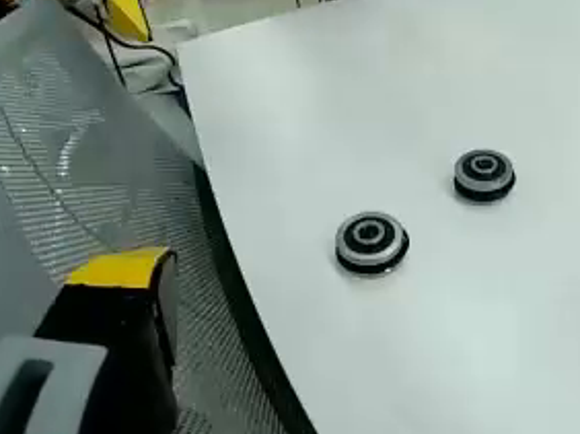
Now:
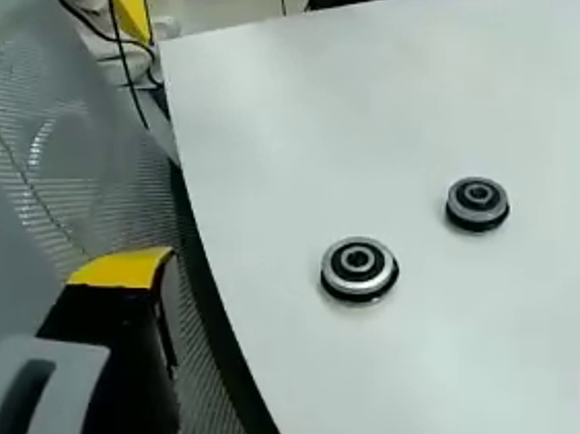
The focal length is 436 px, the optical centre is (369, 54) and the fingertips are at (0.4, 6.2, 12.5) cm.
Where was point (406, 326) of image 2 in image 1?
[417, 294]
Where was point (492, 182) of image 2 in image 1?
[498, 153]
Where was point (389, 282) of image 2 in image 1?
[400, 253]
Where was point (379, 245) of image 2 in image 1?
[389, 218]
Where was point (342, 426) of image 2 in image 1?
[359, 397]
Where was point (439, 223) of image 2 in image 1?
[446, 194]
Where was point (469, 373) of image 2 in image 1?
[480, 340]
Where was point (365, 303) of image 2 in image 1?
[377, 274]
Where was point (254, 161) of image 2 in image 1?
[269, 147]
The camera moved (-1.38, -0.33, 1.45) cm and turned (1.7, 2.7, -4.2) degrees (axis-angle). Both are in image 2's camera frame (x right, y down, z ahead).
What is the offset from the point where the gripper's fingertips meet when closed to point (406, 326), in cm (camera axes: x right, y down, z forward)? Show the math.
Same point in image 1: (417, 294)
Lens distortion: too large to triangulate
Estimated depth ≈ 20.8 cm
Right of the camera ≈ 2.0 cm
Down from the camera ≈ 15.1 cm
Offset = (right, down, depth) - fingertips = (2.0, 15.1, 20.8) - (0.4, 6.2, 12.5) = (1.6, 8.9, 8.3) cm
Between the fingers? no
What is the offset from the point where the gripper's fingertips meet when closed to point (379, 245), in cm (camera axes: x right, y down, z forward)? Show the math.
Same point in image 1: (389, 218)
Lens distortion: significant, but it mostly cancels in the depth
Corrected for the turn = (389, 218) rotated by (-1.7, -2.7, 4.2) degrees = (356, 233)
Parallax in x = 356 - 379 = -23 px
Pixels from centre = 356 - 369 = -13 px
Depth = (focal length * move right - pixels from centre * move ahead) / parallax = (436 * (-1.38) - (-13) * 1.45) / (-23) = (-601.68 - (-18.85)) / (-23) = -582.83 / (-23) = 25.3 cm
Right of the camera ≈ 0.6 cm
Down from the camera ≈ 11.9 cm
Offset = (right, down, depth) - fingertips = (0.6, 11.9, 25.3) - (0.4, 6.2, 12.5) = (0.2, 5.7, 12.8) cm
Between the fingers? no
